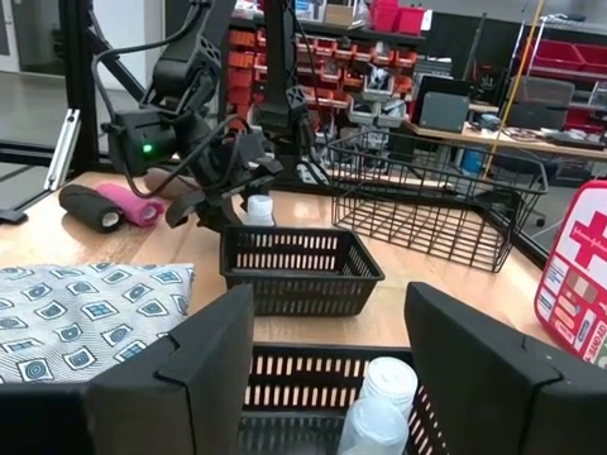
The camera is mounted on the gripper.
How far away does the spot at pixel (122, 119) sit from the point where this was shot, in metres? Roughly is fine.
0.46 metres.
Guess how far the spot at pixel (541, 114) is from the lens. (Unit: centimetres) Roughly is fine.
Somewhere near 326 centimetres.
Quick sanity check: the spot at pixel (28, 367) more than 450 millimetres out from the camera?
no
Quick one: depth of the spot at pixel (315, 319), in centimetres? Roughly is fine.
Around 40 centimetres.
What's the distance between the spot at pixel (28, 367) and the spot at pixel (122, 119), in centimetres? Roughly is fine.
They're about 29 centimetres apart.
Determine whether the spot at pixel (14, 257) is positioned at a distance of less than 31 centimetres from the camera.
no
